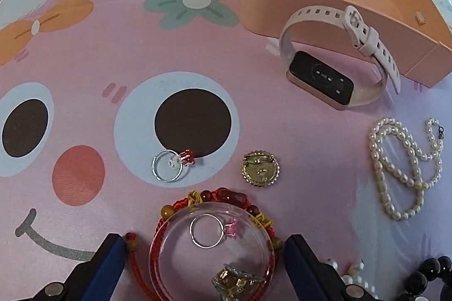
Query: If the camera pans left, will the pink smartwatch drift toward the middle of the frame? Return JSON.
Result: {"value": "no"}
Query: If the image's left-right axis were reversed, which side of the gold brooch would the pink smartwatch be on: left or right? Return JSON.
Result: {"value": "left"}
